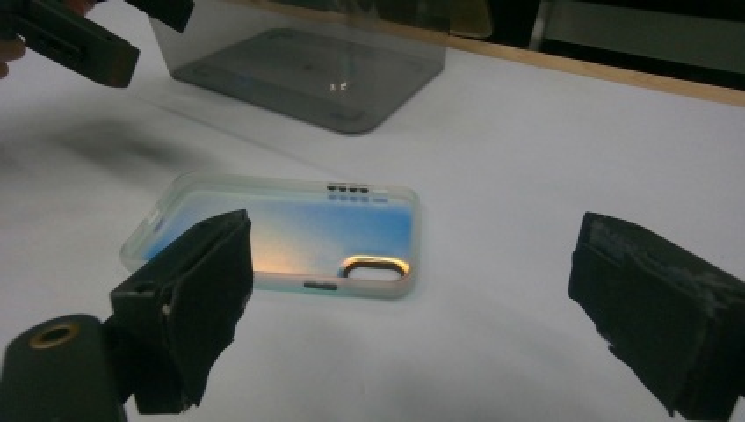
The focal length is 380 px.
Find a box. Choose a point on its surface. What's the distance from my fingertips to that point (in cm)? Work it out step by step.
Where the fingertips would meet: pixel (402, 232), depth ≈ 11.2 cm
Box: pixel (327, 60), depth ≈ 25.1 cm
Ahead = object depth − fingertip depth = 25.1 − 11.2 = 13.9 cm
Right of the fingertips ≈ -3.8 cm
Down from the fingertips ≈ -10.5 cm
Distance = √(ahead² + right² + down²) = √(13.9² + (-3.8)² + (-10.5)²) = 17.8 cm
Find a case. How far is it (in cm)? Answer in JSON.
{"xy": [334, 231], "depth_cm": 21.1}
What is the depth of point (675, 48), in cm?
135.7
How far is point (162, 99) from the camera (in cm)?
32.8
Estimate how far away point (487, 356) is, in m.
0.16
